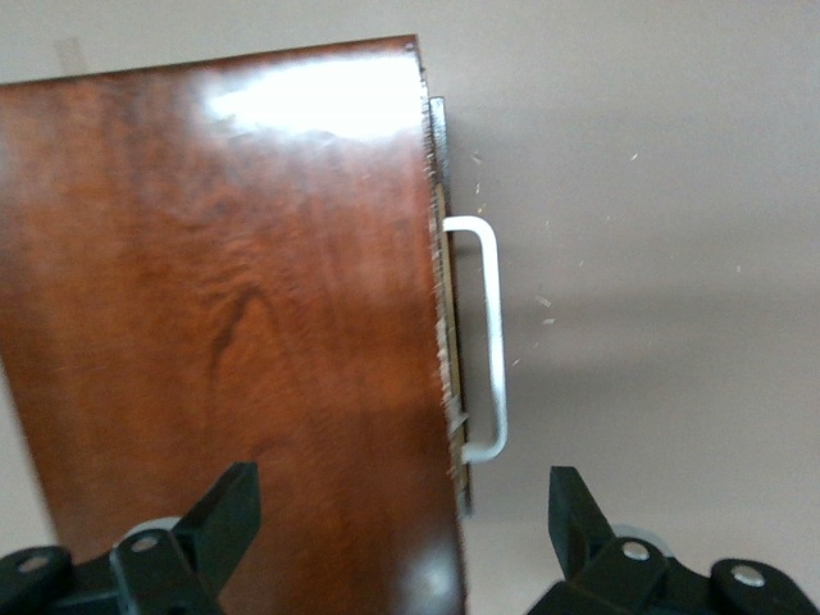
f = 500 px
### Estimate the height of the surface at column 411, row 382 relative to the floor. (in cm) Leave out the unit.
21.0

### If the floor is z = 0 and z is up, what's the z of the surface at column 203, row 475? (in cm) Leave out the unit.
21.1

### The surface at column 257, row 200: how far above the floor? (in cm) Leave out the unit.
21.0

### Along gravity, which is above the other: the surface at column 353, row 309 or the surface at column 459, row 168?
surface at column 353, row 309

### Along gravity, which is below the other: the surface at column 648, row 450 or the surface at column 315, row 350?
surface at column 648, row 450

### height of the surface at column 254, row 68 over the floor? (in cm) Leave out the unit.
21.0

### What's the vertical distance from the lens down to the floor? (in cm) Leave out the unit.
46.6

